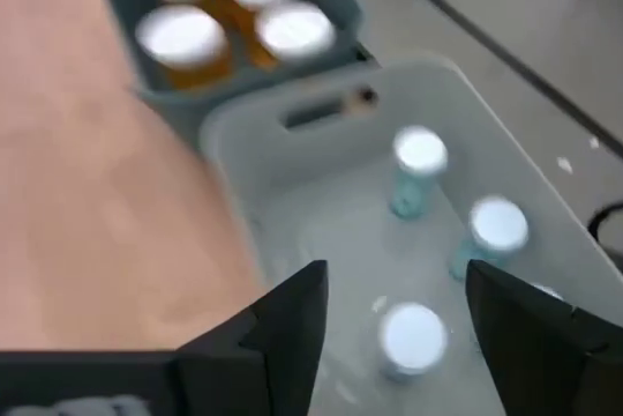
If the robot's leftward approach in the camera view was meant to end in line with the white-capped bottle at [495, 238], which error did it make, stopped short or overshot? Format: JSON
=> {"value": "overshot"}
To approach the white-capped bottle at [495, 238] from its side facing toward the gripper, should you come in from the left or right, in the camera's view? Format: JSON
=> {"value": "left"}
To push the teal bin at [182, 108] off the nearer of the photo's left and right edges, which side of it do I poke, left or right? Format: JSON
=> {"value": "right"}
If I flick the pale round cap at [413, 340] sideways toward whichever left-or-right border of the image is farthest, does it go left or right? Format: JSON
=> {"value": "left"}
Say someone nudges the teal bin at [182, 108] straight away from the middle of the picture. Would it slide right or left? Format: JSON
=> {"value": "left"}
